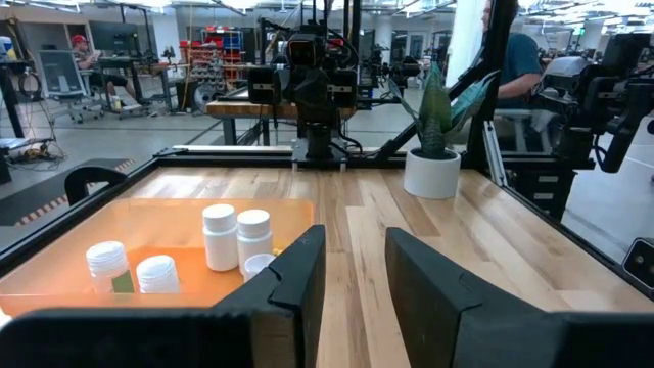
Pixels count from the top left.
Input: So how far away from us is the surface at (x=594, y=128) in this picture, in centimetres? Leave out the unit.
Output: 67.7
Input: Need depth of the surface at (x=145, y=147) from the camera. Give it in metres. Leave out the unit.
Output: 3.554
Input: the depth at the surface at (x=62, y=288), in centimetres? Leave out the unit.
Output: 32.5
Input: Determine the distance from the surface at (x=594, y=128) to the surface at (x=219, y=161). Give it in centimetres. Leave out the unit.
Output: 81.1
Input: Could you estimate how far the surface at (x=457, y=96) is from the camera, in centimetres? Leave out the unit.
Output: 68.3
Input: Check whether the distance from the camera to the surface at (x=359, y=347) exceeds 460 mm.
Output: No
